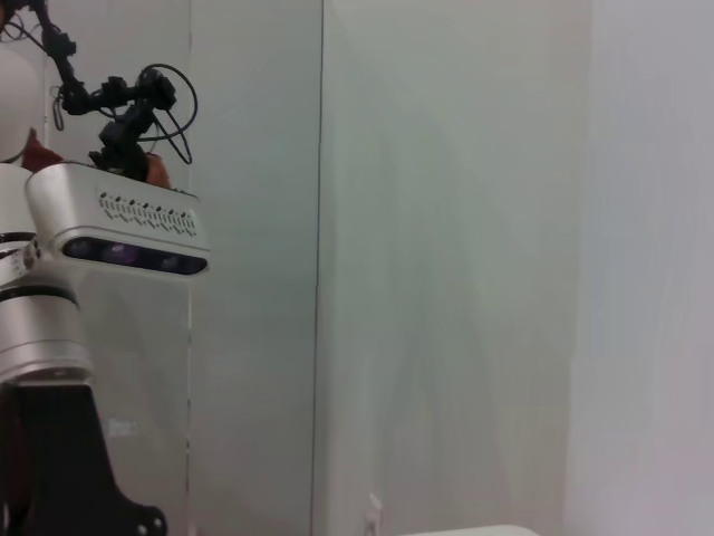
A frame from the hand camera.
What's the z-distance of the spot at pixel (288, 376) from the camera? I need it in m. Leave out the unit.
1.688
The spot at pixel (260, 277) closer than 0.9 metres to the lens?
no
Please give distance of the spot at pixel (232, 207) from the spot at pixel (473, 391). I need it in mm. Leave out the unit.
814
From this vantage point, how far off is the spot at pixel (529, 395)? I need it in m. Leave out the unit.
0.893
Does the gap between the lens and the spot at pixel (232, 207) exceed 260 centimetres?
no
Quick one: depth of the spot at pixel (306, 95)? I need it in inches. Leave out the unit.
63.1
